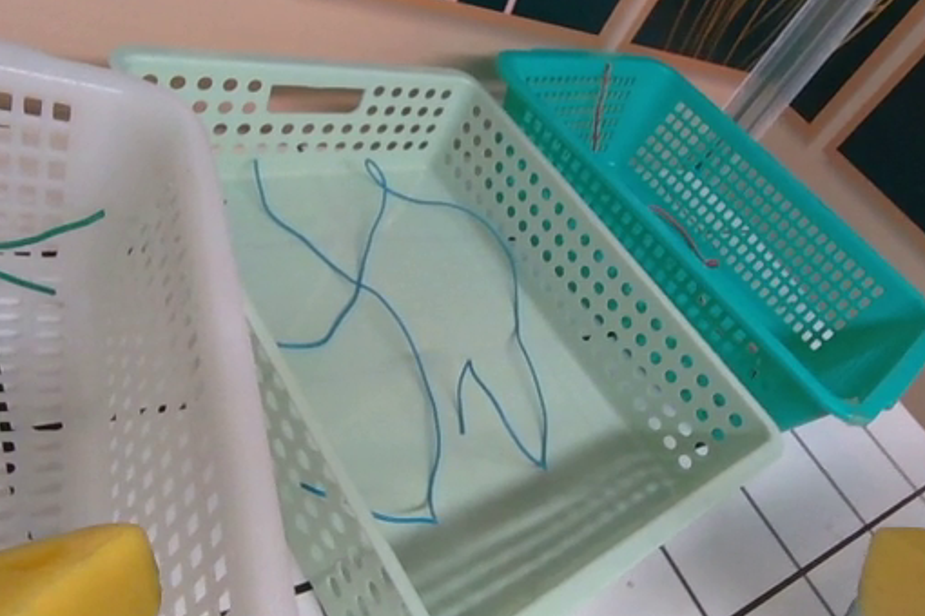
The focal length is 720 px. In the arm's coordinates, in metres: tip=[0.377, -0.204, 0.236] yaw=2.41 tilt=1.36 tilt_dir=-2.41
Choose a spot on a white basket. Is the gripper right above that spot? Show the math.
White basket: pixel (178, 406)
Spot straight below the gripper: below the image
Error right in the image ≈ -0.055 m
Error up in the image ≈ 0.115 m
Image right, in the arm's axes = (cos(yaw), sin(yaw)) = (cos(2.41), sin(2.41)) = (-0.744, 0.668)
Image up, in the arm's axes = (-sin(yaw), cos(yaw)) = (-0.668, -0.744)
Move = error right · image right + error up · image up = -0.055 · (-0.744, 0.668) + 0.115 · (-0.668, -0.744) = (-0.036, -0.122) m
New position = tip + move = (0.377, -0.204) + (-0.036, -0.122) = (0.341, -0.326) m
Distance to move = √((-0.036)² + (-0.122)²) = 0.127 m
Lined up (within 0.02 m)? 0.127 ≥ 0.02, so no
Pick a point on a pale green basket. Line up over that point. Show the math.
Pale green basket: pixel (648, 386)
Spot straight below the gripper: below the image
Error right in the image ≈ 0.193 m
Error up in the image ≈ 0.262 m
Image right, in the arm's axes = (cos(yaw), sin(yaw)) = (cos(2.41), sin(2.41)) = (-0.744, 0.668)
Image up, in the arm's axes = (-sin(yaw), cos(yaw)) = (-0.668, -0.744)
Move = error right · image right + error up · image up = 0.193 · (-0.744, 0.668) + 0.262 · (-0.668, -0.744) = (-0.319, -0.066) m
New position = tip + move = (0.377, -0.204) + (-0.319, -0.066) = (0.058, -0.270) m
Distance to move = √((-0.319)² + (-0.066)²) = 0.326 m
Lined up already (within 0.02 m)? 0.326 ≥ 0.02, so no
